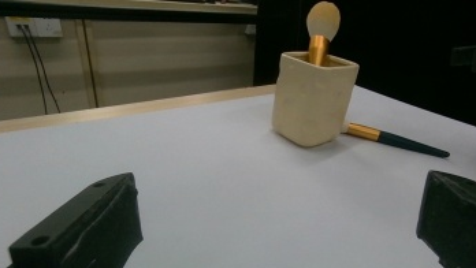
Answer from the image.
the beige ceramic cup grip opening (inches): 3.8
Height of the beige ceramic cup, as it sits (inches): 4.2
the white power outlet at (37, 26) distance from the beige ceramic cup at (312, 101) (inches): 50.7
